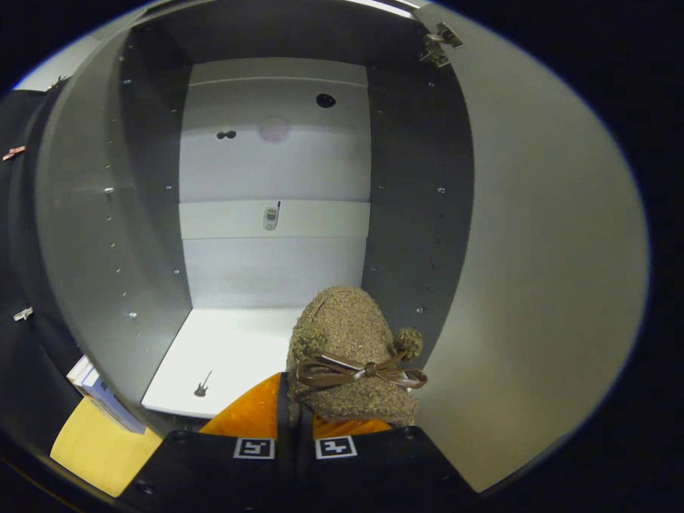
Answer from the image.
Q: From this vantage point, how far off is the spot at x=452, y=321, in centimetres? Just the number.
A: 21.6
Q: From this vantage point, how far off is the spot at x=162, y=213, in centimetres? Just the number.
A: 28.4
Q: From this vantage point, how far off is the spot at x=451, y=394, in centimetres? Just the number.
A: 18.8
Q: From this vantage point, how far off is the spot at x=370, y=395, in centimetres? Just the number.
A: 9.6
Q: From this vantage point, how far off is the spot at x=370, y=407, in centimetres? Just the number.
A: 9.0
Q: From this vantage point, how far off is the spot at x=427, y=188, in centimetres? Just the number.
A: 26.1
